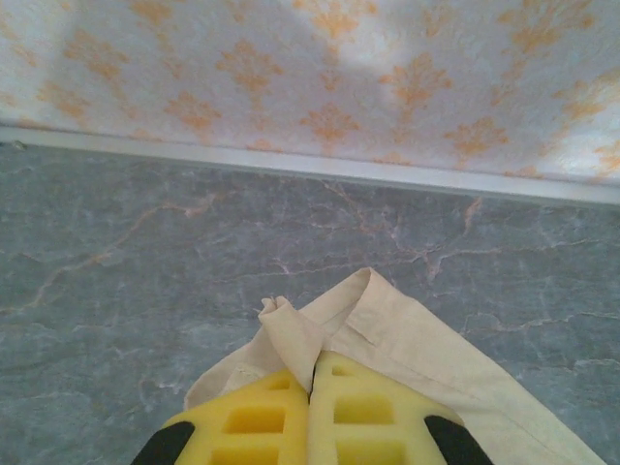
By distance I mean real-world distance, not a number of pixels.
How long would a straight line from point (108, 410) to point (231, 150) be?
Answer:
27.1 cm
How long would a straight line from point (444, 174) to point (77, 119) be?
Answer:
41.0 cm
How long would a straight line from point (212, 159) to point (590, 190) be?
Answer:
39.4 cm
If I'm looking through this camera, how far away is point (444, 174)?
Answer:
39.7 cm
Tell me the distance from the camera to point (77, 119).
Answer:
42.8 cm
